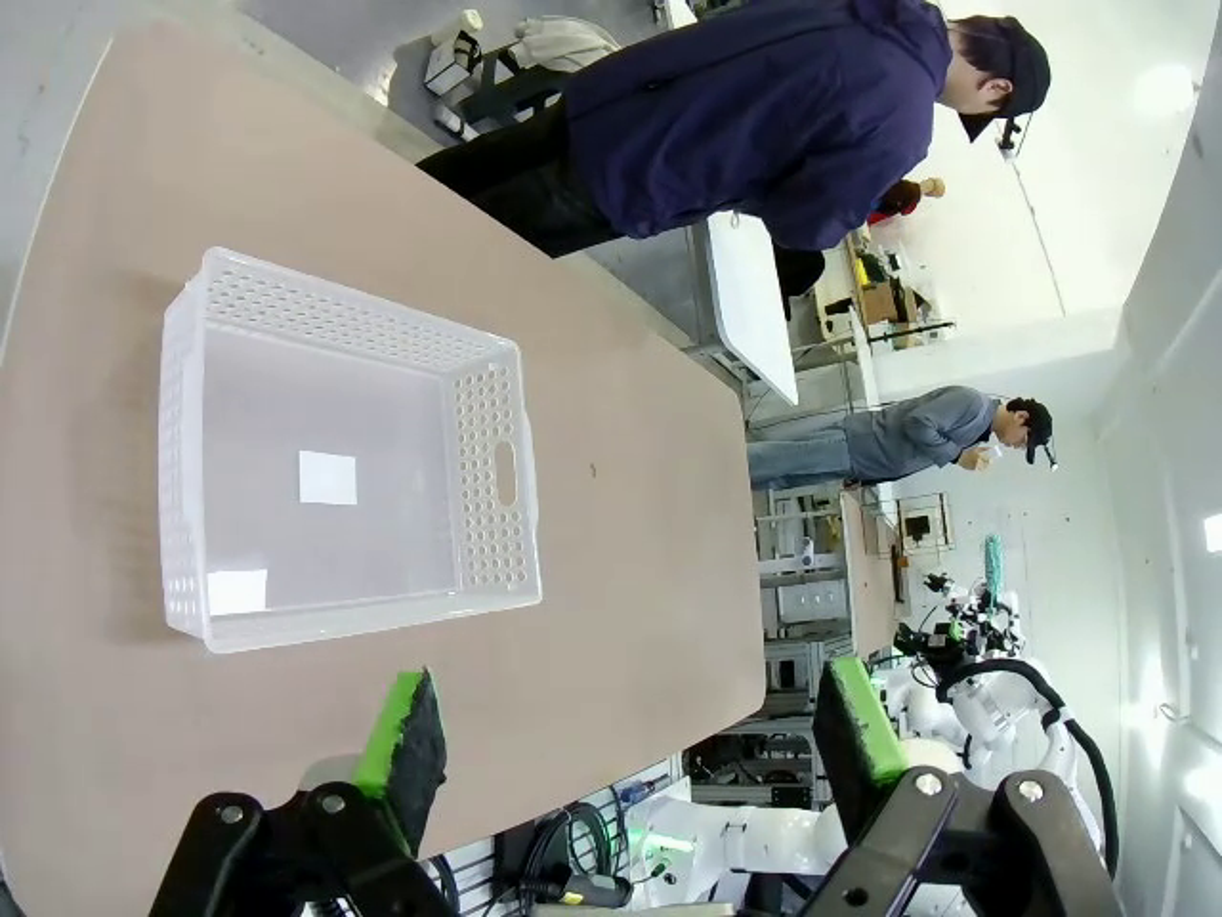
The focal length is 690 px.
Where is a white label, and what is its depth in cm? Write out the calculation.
Pixel: (329, 480)
Opposite edges: (327, 453), (327, 503)
Size in pixels = 503 - 453 = 50 px
Physical size: about 3.5 cm
Depth = focal length * physical size / size in pixels = 690 * 3.5 / 50 = 48.3 cm
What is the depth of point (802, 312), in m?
4.34
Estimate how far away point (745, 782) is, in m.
2.77
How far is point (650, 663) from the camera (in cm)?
81.7
